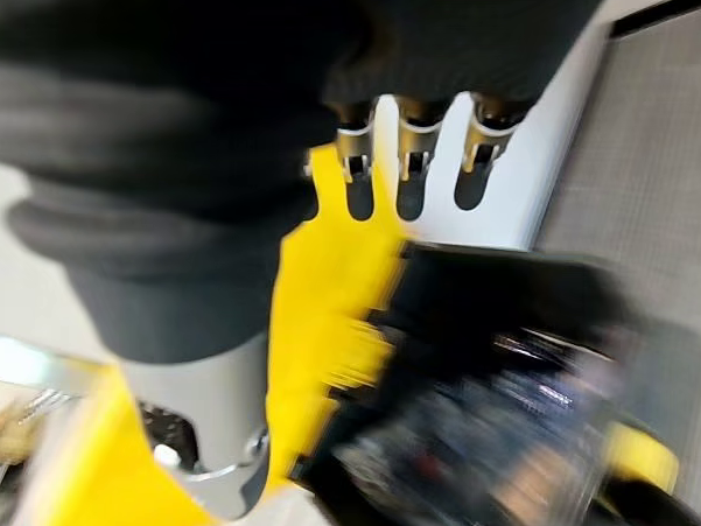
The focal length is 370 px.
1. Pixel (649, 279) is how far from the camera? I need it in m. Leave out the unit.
0.617
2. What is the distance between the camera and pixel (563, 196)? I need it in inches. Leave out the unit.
31.5
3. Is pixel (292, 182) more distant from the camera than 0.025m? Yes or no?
Yes
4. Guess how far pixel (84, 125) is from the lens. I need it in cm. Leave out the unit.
4.0
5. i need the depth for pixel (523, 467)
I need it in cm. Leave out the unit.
45.4
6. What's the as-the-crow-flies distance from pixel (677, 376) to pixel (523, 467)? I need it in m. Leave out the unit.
0.275
